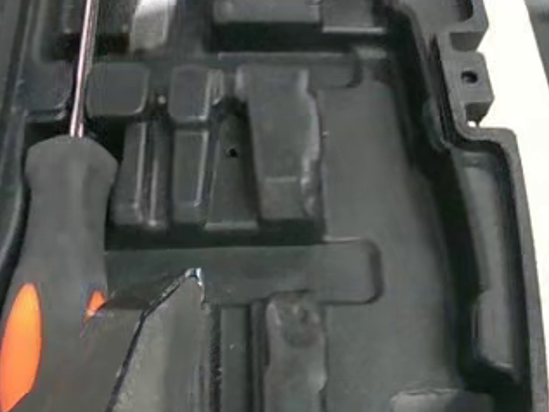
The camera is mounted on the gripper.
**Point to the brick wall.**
no brick wall in view

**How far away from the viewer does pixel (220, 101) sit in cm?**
20.2

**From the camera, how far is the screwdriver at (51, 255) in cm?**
17.2

